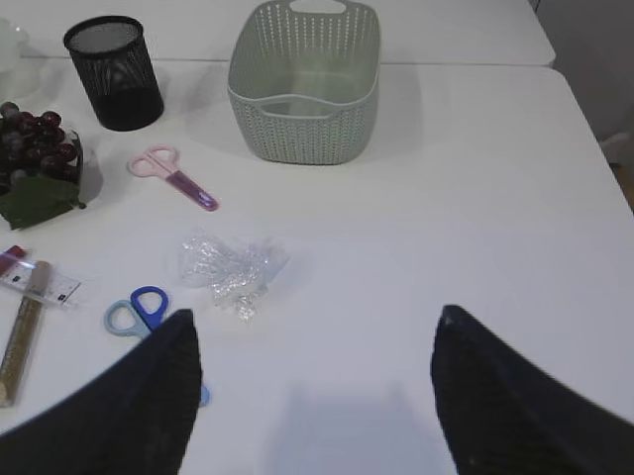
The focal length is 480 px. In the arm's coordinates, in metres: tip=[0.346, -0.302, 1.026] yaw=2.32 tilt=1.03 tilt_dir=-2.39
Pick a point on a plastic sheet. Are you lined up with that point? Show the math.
Plastic sheet: at (230, 268)
Going straight down, the gripper lands at: (307, 473)
Offset right in the image ≈ -0.070 m
Offset up in the image ≈ 0.170 m
Image right, in the arm's axes = (cos(yaw), sin(yaw)) = (cos(2.32), sin(2.32)) = (-0.681, 0.732)
Image up, in the arm's axes = (-sin(yaw), cos(yaw)) = (-0.732, -0.681)
Move = offset right · image right + offset up · image up = -0.070 · (-0.681, 0.732) + 0.170 · (-0.732, -0.681) = (-0.077, -0.167) m
New position = tip + move = (0.346, -0.302) + (-0.077, -0.167) = (0.269, -0.469) m
Distance to move = √((-0.077)² + (-0.167)²) = 0.184 m
Lined up (within 0.02 m)? 0.184 ≥ 0.02, so no
